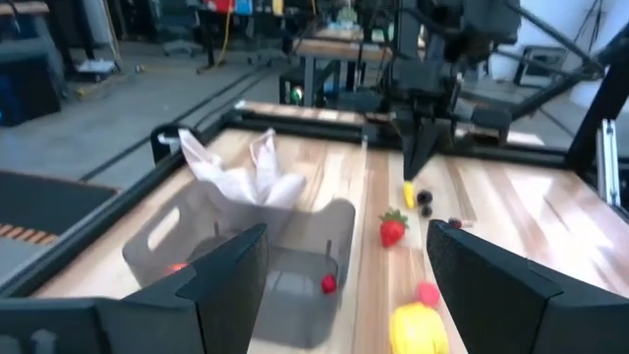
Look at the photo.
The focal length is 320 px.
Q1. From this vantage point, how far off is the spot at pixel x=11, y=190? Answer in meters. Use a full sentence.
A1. The distance from the camera to the spot at pixel x=11, y=190 is 1.836 m.

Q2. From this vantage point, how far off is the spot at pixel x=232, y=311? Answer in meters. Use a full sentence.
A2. The distance from the camera to the spot at pixel x=232, y=311 is 0.074 m.

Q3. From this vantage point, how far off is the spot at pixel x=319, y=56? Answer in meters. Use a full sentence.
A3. The distance from the camera to the spot at pixel x=319, y=56 is 1.839 m.

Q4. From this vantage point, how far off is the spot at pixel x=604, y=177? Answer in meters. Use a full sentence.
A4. The distance from the camera to the spot at pixel x=604, y=177 is 0.549 m.

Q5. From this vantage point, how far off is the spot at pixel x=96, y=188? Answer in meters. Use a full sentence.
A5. The distance from the camera to the spot at pixel x=96, y=188 is 1.900 m.

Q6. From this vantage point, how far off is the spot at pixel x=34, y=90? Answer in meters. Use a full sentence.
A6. The distance from the camera to the spot at pixel x=34, y=90 is 2.624 m.

